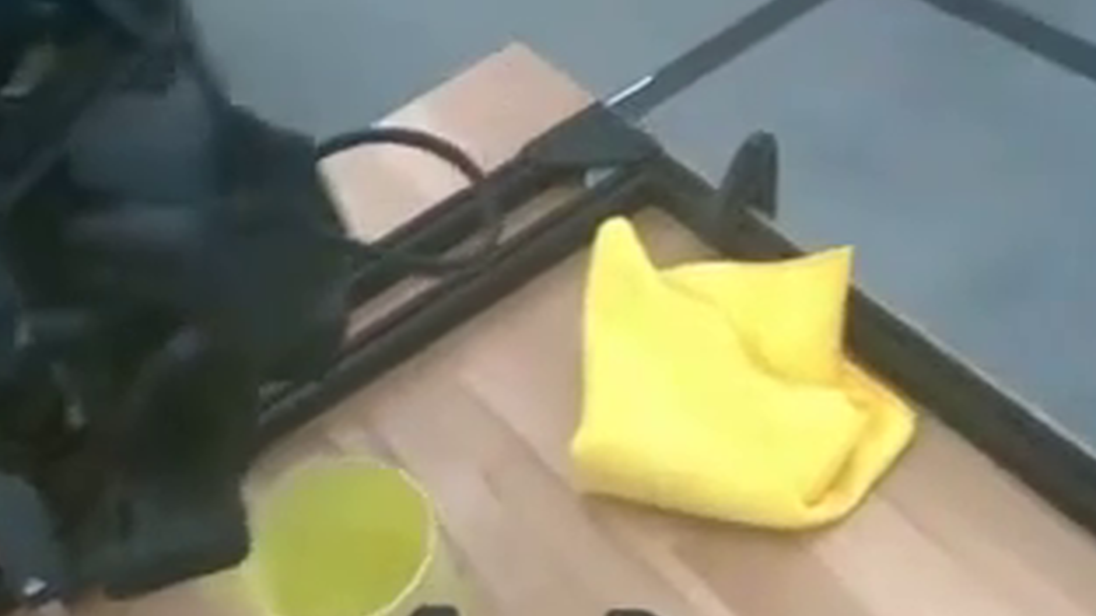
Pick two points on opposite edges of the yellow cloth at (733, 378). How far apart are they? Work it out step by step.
Physical span ≈ 15.3 cm
Endpoints: (587, 358), (899, 401)
Span in the image = √((899 - 587)² + (401 - 358)²) = 315 px
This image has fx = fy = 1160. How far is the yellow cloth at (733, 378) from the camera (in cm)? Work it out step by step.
Distance = focal length · physical span / span in the image = 1160 · 15.3 / 315 = 56.3 cm
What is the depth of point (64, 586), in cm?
59.8
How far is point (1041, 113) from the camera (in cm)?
182.3
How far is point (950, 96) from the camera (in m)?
1.885
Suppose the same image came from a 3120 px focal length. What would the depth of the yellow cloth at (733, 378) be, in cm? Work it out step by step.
Distance = focal length · physical span / span in the image = 3120 · 15.3 / 315 = 151.5 cm
